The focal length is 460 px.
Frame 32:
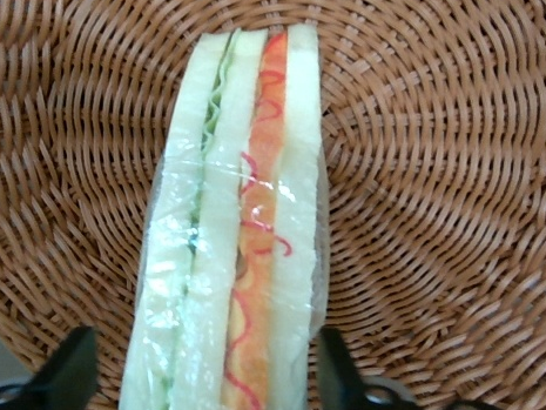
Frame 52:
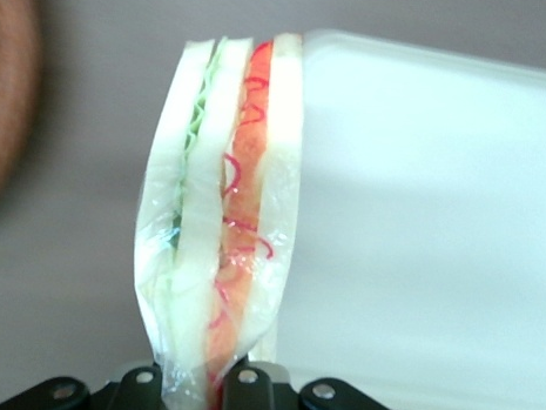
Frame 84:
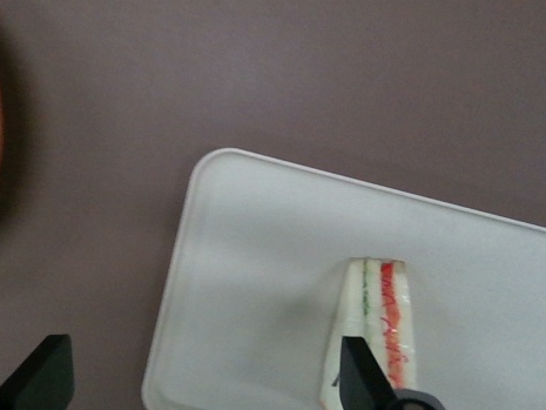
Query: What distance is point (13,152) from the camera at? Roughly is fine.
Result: 38 centimetres.
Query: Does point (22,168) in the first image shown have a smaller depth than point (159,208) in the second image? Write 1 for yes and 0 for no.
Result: 0
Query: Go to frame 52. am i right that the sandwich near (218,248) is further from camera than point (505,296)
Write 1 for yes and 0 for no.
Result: 0
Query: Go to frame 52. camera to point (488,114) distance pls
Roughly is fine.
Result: 32 centimetres.
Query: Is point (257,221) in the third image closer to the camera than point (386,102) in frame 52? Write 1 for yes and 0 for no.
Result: 0
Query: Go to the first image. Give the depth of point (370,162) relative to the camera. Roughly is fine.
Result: 21 centimetres.
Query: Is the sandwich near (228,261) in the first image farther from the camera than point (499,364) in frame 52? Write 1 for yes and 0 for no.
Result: 0
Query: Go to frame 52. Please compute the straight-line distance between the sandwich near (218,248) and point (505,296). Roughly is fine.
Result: 30 centimetres.
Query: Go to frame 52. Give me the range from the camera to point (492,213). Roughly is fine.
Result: 33 centimetres.
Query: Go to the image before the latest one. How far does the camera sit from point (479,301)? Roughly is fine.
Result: 35 centimetres.
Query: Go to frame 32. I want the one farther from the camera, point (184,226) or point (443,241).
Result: Point (443,241).
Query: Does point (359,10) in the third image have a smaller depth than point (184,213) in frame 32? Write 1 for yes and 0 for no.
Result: 0
